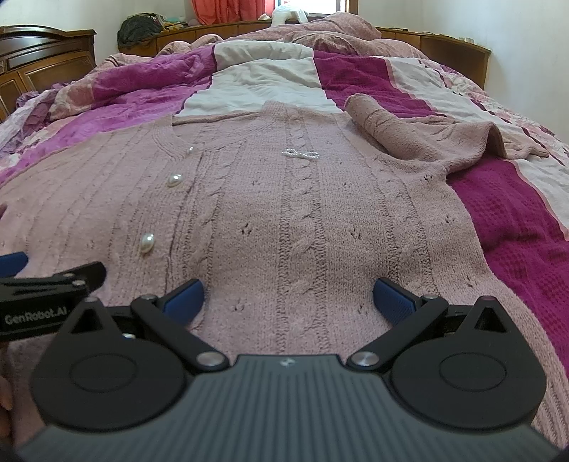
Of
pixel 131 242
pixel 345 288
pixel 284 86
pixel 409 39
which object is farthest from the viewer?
pixel 409 39

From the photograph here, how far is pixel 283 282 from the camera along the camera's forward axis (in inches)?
5.45

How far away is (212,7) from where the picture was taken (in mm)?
1903

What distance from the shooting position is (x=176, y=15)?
77.22 inches

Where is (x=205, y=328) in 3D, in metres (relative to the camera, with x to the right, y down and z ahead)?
(-0.041, 0.055, 0.117)

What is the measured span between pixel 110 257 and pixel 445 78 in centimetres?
88.0

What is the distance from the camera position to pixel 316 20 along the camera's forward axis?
0.96 metres

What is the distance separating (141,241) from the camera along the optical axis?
0.15 meters

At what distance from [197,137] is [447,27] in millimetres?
2766

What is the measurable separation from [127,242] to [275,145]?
0.18 metres

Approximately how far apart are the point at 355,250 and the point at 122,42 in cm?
283.6

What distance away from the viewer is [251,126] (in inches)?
12.48

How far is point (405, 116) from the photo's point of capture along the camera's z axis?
34.8cm

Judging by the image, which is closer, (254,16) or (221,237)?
(221,237)

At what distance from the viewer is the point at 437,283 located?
12.9cm

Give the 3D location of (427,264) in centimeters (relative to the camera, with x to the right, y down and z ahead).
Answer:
(8.2, 2.8, 13.9)

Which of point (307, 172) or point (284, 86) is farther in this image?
point (284, 86)

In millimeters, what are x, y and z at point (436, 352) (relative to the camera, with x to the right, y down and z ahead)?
(37, 33, 51)

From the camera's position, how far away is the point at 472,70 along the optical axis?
1.53 metres

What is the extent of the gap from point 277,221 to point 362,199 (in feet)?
0.21

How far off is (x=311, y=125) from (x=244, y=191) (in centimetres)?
17.0

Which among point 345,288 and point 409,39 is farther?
point 409,39

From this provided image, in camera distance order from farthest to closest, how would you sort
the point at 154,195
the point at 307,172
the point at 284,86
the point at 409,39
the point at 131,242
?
the point at 409,39, the point at 284,86, the point at 307,172, the point at 154,195, the point at 131,242
